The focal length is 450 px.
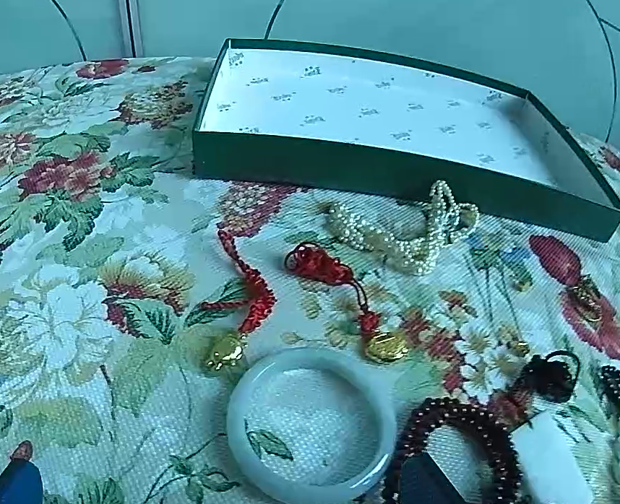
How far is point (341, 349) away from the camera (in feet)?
0.658

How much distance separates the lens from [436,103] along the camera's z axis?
0.428 meters

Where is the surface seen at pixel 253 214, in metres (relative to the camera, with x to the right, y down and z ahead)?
(-0.032, -0.023, 0.261)

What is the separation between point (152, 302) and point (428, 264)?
0.148 meters

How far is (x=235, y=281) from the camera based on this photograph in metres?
0.221

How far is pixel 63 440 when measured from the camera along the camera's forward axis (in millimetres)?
147

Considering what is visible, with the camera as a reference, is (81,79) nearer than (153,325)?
No

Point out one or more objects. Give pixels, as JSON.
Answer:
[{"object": "jade bangle", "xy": [312, 427]}]

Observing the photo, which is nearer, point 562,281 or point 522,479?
point 522,479

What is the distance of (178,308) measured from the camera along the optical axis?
20.4 cm

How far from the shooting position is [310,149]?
265 mm

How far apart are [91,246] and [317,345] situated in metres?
0.136

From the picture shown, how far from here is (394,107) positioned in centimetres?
40.1

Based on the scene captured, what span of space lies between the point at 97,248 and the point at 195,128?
93 millimetres

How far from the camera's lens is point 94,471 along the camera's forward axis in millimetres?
140

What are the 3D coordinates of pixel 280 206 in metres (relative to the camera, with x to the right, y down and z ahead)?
(-0.017, -0.028, 0.270)

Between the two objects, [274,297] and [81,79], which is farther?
[81,79]

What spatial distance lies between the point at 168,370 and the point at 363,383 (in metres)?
0.086
